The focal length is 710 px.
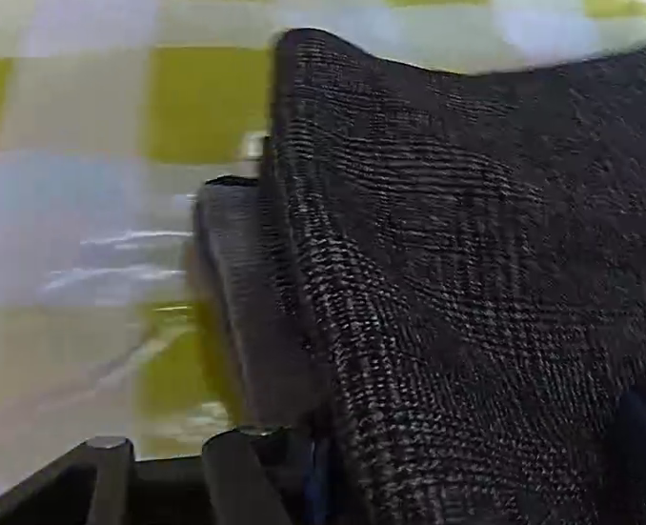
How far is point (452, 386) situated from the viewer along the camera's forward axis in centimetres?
14.5

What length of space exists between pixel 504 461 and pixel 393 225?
6.3 cm

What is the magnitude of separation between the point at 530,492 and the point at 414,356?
3.7 cm

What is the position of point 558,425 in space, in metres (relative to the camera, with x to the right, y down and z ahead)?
(0.050, 0.036, 0.145)

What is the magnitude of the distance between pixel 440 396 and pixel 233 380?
6.3 cm

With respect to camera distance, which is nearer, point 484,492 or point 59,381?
point 484,492

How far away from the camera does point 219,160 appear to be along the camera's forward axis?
9.19 inches

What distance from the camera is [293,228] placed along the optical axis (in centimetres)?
16.3

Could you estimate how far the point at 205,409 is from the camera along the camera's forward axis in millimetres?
178

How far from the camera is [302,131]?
7.21 inches

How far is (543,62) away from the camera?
0.997 feet

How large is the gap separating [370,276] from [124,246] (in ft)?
0.281

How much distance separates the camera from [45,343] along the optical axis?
18.4 cm

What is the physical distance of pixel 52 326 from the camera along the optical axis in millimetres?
188

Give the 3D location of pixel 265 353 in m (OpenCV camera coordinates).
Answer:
(-0.013, 0.020, 0.159)

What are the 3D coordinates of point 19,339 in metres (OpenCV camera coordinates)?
(-0.085, 0.021, 0.184)

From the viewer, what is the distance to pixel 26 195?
0.214 metres

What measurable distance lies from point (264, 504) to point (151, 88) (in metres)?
0.199

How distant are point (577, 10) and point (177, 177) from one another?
24.0 cm
